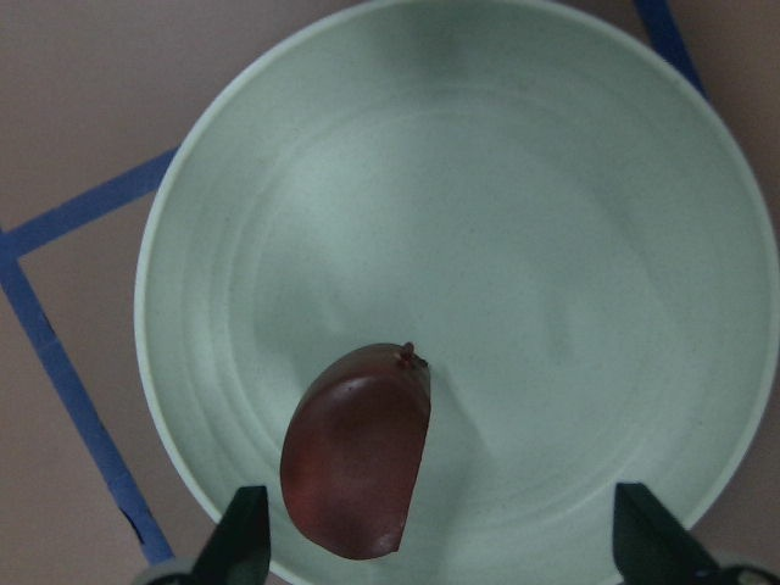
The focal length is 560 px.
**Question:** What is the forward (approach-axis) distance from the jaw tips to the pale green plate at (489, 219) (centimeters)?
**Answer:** 4.0

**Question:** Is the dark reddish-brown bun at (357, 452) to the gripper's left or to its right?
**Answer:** left

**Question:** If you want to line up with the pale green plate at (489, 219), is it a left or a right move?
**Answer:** right

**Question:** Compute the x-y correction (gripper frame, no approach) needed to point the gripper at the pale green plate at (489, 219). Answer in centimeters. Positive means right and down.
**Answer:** 2.0, -7.9

